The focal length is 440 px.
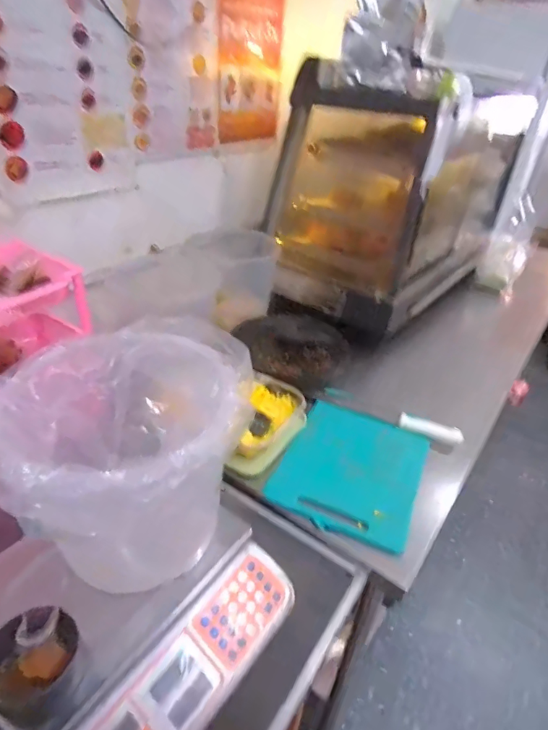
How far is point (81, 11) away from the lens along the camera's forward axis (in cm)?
77.9

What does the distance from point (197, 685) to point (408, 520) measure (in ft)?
1.335

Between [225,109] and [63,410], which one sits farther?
[225,109]

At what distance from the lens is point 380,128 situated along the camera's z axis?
1093 mm

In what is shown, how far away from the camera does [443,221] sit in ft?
4.568

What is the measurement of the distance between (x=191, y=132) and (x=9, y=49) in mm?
460

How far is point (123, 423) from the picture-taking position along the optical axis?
24.43 inches

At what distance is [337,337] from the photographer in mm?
1157

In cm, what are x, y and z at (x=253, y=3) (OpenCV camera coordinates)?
(-5.0, -87.7, 107.4)

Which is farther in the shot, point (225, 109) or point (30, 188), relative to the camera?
point (225, 109)

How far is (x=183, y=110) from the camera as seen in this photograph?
41.76 inches

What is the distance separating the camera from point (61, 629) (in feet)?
1.488

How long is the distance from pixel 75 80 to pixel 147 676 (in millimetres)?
956

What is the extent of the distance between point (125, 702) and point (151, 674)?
34 mm

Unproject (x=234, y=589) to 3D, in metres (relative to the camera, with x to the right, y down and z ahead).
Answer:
(-0.052, 0.294, 0.582)

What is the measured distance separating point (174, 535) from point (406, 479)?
1.528 feet

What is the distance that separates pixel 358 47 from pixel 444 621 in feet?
5.136

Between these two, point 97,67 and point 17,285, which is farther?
point 97,67

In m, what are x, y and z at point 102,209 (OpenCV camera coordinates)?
(-0.365, -0.332, 0.943)

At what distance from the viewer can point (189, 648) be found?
1.711 feet

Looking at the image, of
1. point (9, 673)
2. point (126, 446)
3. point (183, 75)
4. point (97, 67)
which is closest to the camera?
point (9, 673)

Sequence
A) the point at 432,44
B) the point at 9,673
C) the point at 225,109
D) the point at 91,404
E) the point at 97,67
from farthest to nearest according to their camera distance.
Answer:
the point at 432,44 > the point at 225,109 > the point at 97,67 > the point at 91,404 > the point at 9,673

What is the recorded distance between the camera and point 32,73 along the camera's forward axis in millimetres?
753
